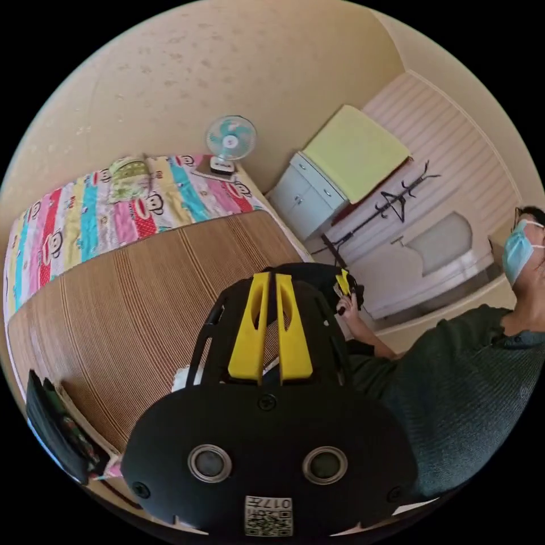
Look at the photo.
How far is the spot at (194,235) from me, looking through this camera? (in inches) Tell me briefly. Answer: It's roughly 33.4 inches from the lens.
I'd like to know the distance between the fan at (230,138) and the spot at (174,229). (in inches) Tell me briefly. Answer: 35.2 inches
Of the two, the spot at (292,184) and the spot at (209,167), which one is farther back? Tell me briefly. Answer: The spot at (292,184) is the farther one.
Point to the mat. Answer: (142,295)
